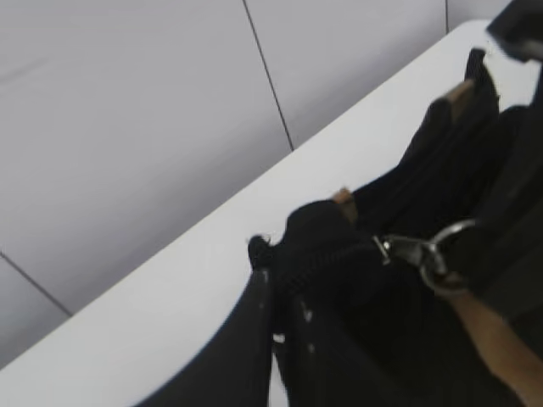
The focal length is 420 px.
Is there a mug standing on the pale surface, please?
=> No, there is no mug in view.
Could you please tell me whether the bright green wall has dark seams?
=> The wall is grey, not green.
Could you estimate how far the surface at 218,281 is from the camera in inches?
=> Estimated at 18.0 inches.
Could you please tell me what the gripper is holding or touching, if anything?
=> Unclear; possibly the dark fabric-like item
